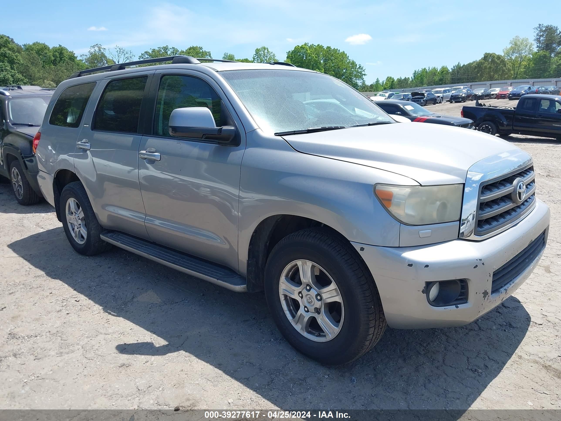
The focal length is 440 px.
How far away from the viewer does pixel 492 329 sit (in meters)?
3.37

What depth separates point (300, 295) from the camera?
118 inches

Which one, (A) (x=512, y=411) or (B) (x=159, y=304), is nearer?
(A) (x=512, y=411)

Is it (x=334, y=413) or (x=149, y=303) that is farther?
(x=149, y=303)

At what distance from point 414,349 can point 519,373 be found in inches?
26.2

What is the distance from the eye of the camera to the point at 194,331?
3.50 metres

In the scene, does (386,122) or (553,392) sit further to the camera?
(386,122)

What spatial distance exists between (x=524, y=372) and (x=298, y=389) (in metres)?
1.48

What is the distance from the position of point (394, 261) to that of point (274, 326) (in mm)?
1455

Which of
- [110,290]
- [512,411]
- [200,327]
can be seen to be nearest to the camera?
[512,411]

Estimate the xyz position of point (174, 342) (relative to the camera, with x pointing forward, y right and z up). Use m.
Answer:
(3.35, -0.80, -1.00)

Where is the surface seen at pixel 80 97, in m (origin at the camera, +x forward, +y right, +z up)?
(5.05, -2.27, 1.28)

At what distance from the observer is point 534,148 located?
45.0 feet

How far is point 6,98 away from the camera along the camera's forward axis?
830cm

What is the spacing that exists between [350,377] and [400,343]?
0.57m

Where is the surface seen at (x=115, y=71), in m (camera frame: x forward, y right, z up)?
(4.65, -1.72, 1.46)

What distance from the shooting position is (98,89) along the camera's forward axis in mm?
4785

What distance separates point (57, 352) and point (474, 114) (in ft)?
52.6

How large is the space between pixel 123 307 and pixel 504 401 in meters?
3.06

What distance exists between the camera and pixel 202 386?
2834 millimetres

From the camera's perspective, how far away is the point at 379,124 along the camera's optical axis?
3.79 m

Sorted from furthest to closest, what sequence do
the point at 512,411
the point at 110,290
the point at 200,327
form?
the point at 110,290 → the point at 200,327 → the point at 512,411

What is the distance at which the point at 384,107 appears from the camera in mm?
13742
